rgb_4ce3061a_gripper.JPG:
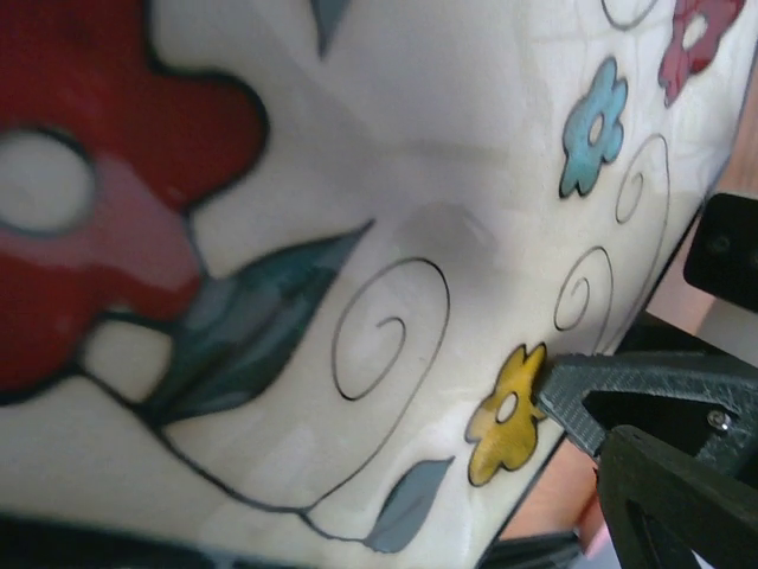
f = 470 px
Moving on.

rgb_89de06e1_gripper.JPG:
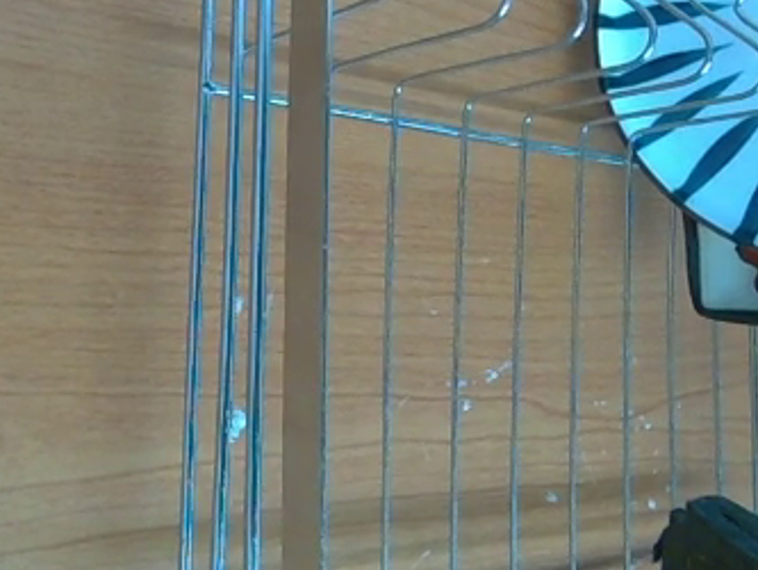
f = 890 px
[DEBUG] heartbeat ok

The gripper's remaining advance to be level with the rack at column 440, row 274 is 9 in.
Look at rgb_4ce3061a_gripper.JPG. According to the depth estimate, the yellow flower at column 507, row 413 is 6 in from the camera.
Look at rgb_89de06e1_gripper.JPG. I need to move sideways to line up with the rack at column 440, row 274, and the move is 3 in to the right.
